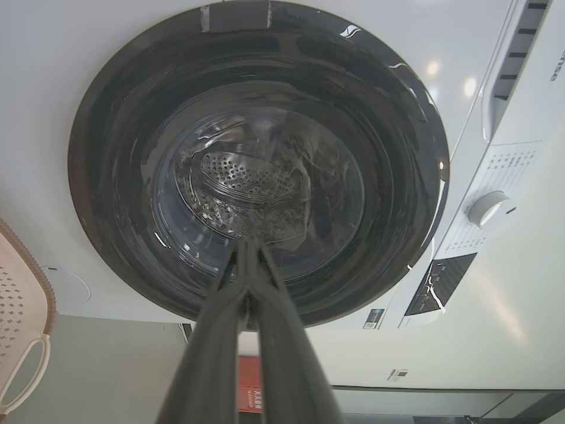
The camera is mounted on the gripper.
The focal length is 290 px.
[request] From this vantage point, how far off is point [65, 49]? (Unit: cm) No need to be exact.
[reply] 29
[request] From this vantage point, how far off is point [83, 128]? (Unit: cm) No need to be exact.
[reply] 32
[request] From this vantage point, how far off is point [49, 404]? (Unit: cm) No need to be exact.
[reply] 59
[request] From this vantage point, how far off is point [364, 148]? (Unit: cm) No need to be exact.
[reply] 37
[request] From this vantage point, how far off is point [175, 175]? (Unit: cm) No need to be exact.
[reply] 41
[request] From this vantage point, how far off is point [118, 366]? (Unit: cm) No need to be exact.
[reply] 88
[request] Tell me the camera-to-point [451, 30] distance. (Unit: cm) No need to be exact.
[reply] 30
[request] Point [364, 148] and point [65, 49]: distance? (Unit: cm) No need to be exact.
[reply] 37
